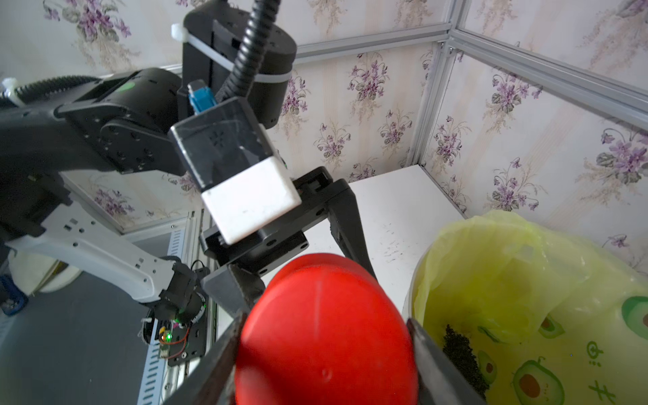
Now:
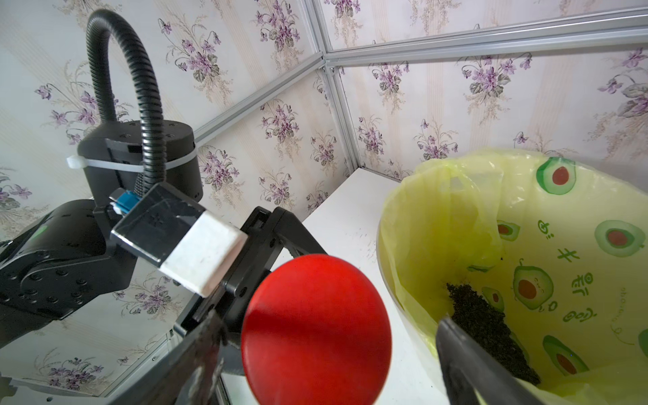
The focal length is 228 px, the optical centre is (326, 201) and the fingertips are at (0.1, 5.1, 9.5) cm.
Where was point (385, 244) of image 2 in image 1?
[426, 273]
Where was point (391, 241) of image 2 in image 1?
[432, 272]
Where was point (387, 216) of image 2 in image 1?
[440, 246]
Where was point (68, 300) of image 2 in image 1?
[132, 161]
